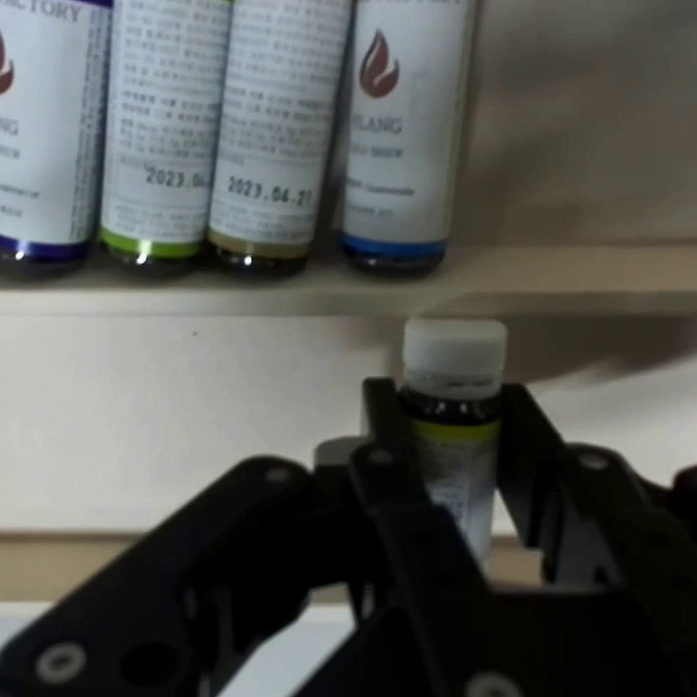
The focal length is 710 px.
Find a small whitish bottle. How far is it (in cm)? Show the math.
Pixel: (170, 28)
Endpoints: (107, 129), (216, 137)
Apparent size = sqrt((216 - 107)**2 + (137 - 129)**2) = 109 px
True size ~ 2.3 cm
Distance = focal length * true size / apparent size = 710 * 2.3 / 109 = 15.0 cm
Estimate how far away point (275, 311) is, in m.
0.16
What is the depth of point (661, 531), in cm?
10.0
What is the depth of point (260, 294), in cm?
15.7
